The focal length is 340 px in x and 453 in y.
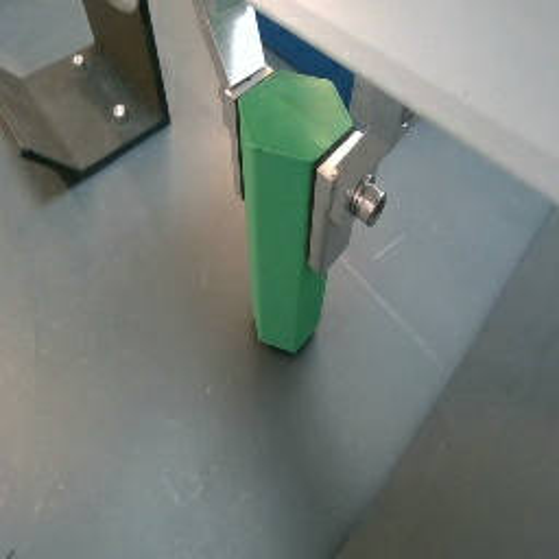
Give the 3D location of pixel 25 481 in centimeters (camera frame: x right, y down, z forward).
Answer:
(-12.1, 7.4, 16.5)

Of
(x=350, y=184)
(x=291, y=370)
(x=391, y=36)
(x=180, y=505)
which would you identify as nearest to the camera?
(x=391, y=36)

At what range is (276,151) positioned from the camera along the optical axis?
114 mm

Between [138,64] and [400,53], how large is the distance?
25.1 cm

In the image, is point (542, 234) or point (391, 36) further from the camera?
point (542, 234)

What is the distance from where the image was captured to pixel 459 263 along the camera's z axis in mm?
227

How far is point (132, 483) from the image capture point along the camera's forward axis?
0.543ft

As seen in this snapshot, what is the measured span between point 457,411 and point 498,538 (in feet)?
0.174

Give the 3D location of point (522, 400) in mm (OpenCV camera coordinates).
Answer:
(111, 40, 150)

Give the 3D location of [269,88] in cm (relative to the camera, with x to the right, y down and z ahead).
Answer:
(-0.1, -5.4, 12.9)

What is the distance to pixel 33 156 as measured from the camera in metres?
0.220

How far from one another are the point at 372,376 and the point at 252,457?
0.243 ft

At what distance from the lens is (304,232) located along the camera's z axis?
0.133 meters

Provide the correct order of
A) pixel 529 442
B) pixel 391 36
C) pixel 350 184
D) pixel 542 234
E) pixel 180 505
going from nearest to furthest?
1. pixel 391 36
2. pixel 350 184
3. pixel 529 442
4. pixel 180 505
5. pixel 542 234

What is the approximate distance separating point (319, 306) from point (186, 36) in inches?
10.92

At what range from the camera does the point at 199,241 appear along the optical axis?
0.756 ft

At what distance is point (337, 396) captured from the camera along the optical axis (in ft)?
0.612

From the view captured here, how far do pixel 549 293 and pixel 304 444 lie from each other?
0.148 meters

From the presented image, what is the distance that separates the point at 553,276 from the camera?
0.634ft

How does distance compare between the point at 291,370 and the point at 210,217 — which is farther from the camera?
the point at 210,217

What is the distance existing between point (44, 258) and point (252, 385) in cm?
15.3

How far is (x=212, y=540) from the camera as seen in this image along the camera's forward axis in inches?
6.14

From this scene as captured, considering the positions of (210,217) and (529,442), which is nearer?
(529,442)
